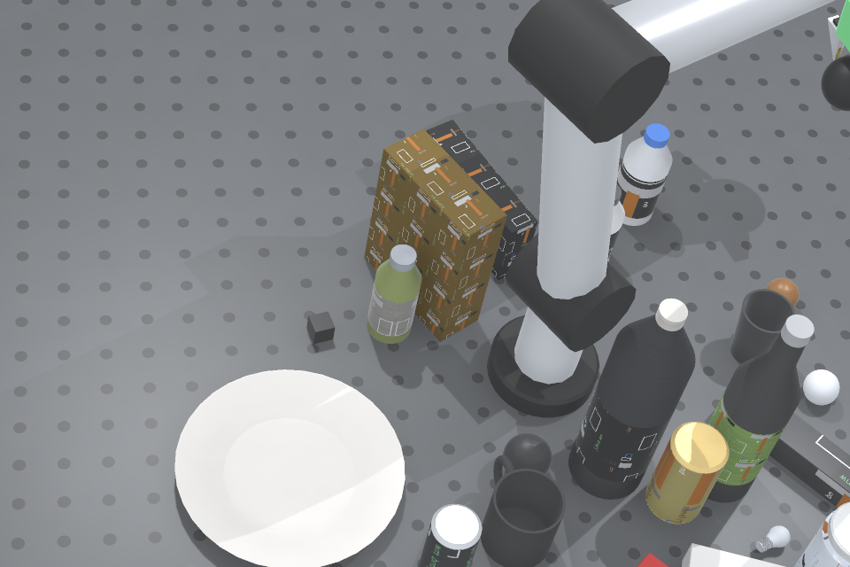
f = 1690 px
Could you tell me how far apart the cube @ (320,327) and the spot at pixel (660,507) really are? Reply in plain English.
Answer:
Measured in 3D, the distance from the cube @ (320,327) to the spot at pixel (660,507) is 1.5ft.
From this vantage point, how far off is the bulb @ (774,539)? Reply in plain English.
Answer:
The range from the camera to the bulb @ (774,539) is 6.3ft.
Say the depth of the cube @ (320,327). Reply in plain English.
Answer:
The cube @ (320,327) has a depth from the camera of 6.6ft.
